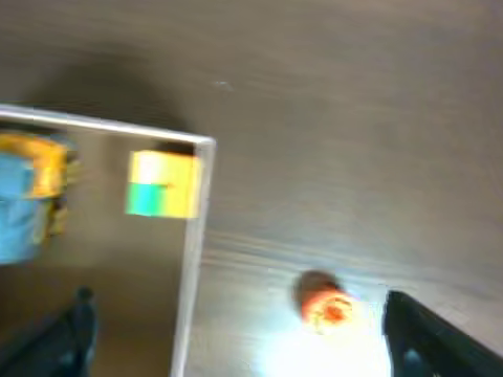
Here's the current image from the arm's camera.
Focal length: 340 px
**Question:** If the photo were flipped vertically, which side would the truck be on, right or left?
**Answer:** left

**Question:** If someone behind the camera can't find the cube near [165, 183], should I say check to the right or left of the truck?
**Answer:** right

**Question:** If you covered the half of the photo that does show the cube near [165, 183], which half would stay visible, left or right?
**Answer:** right

